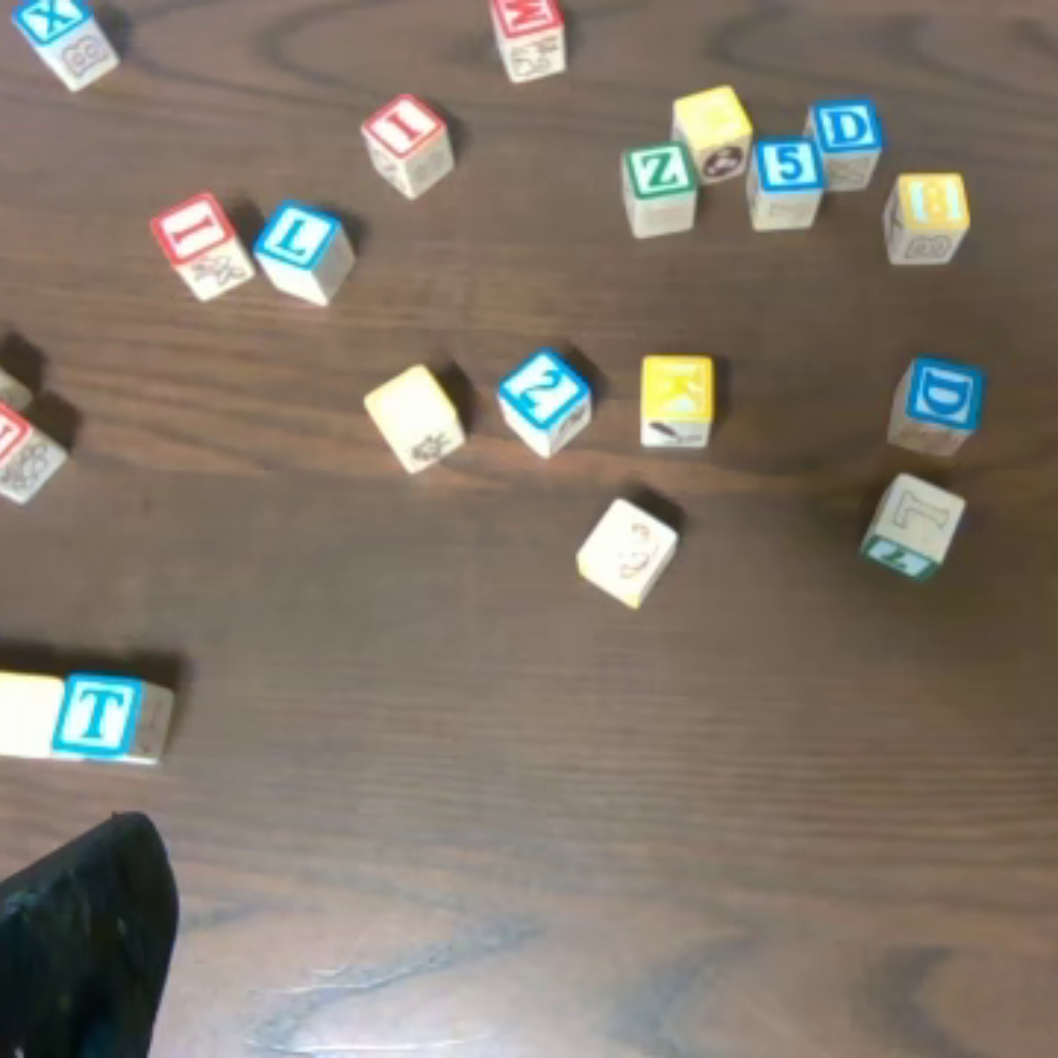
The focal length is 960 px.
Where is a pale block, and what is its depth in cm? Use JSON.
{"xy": [409, 407], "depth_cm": 40.5}
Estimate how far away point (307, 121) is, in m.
0.487
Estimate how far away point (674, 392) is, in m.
0.408
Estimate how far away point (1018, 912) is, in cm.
37.5
